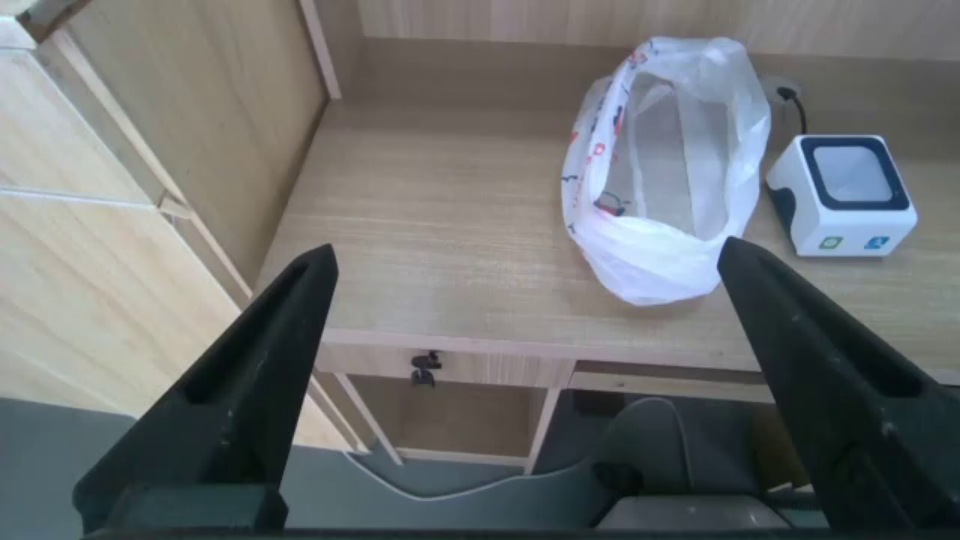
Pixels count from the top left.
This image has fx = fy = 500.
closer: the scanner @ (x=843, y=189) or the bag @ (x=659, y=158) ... the scanner
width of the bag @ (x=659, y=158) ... 0.194 m
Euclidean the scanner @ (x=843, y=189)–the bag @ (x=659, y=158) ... 0.183 m
